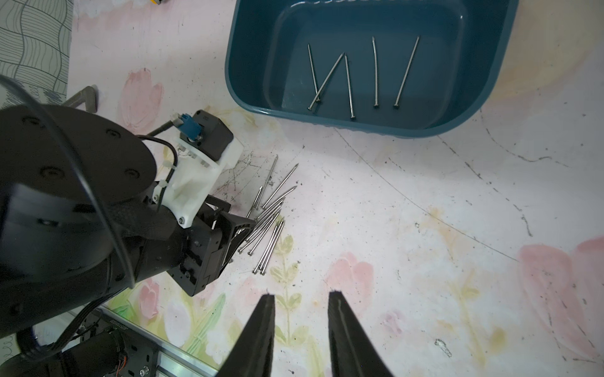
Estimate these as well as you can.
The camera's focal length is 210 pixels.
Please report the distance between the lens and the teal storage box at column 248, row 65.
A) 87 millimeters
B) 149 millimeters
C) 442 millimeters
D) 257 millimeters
D
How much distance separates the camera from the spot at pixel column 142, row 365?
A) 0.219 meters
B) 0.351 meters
B
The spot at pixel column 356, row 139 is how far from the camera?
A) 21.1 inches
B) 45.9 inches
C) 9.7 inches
C
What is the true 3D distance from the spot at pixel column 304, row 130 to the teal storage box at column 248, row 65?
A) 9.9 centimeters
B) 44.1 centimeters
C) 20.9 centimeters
A
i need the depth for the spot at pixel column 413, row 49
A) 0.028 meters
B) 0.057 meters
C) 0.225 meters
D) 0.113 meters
C
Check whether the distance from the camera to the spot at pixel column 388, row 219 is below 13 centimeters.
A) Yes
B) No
B
